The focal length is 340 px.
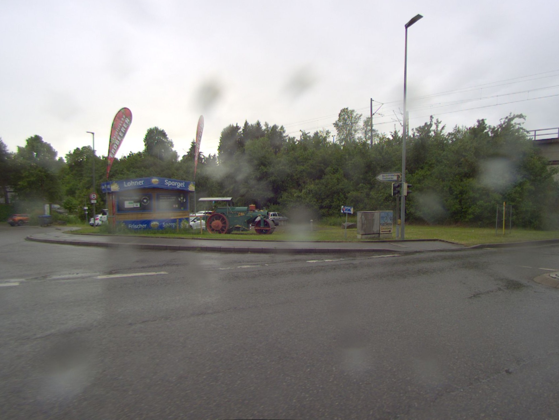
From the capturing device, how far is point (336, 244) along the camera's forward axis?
536 inches

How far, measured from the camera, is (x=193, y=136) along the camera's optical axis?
1911 centimetres

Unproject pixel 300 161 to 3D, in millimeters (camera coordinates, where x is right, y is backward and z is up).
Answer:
(2841, -48402, 6491)

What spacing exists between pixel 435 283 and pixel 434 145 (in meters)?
36.7

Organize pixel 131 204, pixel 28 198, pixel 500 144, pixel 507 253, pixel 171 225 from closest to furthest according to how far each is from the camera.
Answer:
1. pixel 507 253
2. pixel 131 204
3. pixel 171 225
4. pixel 500 144
5. pixel 28 198

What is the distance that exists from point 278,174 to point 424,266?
116ft

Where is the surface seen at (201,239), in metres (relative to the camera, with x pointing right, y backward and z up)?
(-3.15, -13.61, -1.14)

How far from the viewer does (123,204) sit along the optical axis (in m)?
17.5

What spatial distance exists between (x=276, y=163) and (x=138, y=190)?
2654cm

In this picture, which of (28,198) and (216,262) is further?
(28,198)

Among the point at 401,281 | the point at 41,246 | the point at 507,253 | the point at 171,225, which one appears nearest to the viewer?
the point at 401,281

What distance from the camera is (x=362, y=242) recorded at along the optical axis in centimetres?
1492

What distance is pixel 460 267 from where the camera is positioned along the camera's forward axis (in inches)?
376

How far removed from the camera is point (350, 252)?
13327mm

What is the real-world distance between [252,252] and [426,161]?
99.8 ft

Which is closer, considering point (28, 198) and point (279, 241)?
point (279, 241)

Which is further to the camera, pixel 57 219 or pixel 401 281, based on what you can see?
pixel 57 219

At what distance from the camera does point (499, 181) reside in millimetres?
30003

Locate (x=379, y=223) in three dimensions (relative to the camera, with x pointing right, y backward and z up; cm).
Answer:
(513, -1805, -69)

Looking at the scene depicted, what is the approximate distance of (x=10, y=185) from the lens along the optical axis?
2084 inches

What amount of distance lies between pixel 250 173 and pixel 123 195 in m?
26.9

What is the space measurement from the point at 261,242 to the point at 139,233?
18.4 feet

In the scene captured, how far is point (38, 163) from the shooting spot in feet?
177
